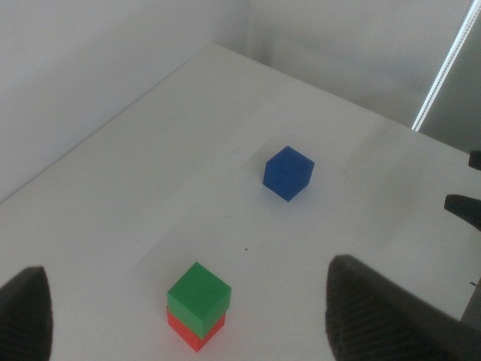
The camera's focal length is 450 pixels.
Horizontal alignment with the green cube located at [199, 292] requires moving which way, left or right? right
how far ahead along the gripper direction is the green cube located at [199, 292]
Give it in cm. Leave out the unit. 30.6
